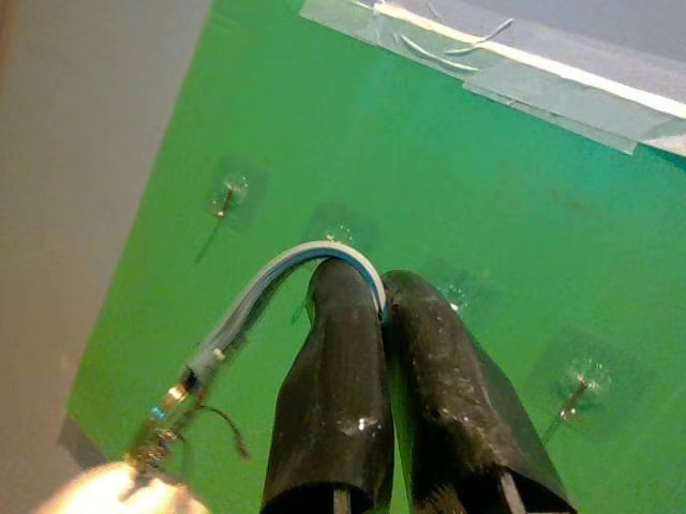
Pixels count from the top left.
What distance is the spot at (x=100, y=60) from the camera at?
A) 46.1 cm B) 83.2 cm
A)
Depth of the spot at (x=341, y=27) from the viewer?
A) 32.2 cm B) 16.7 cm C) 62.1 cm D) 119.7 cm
A)
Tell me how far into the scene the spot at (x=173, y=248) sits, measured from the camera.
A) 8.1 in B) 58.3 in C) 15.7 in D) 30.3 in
C)
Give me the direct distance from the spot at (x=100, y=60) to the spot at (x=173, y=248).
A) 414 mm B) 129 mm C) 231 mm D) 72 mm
C)
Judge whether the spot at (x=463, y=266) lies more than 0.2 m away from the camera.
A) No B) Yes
B)
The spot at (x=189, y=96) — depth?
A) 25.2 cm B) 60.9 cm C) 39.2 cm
C)
